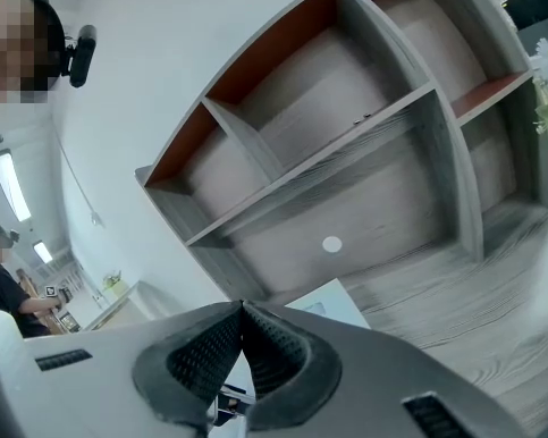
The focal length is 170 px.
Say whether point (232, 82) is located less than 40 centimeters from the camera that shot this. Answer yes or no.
Yes

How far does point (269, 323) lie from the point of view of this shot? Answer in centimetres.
8.2

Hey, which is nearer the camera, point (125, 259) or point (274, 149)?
point (274, 149)

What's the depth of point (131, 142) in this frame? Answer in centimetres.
52.5

